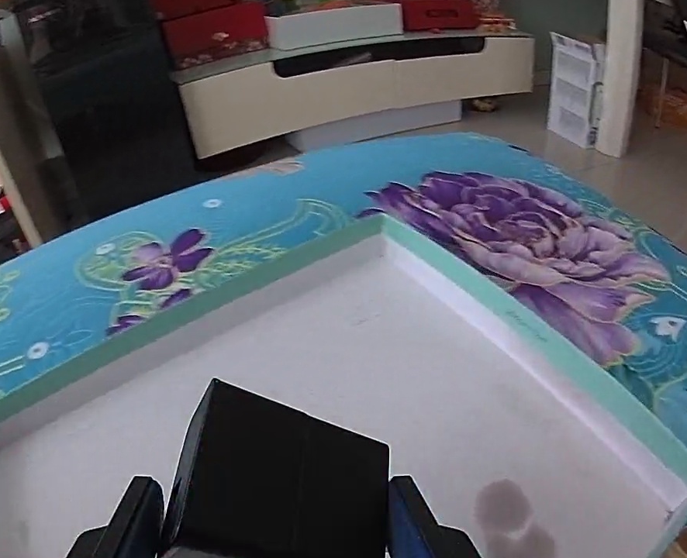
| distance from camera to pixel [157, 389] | 23 cm |
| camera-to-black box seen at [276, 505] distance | 9 cm |
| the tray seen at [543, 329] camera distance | 21 cm |
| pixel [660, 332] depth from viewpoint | 24 cm |
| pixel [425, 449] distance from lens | 20 cm |
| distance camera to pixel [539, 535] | 16 cm |
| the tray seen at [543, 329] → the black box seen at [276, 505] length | 16 cm |
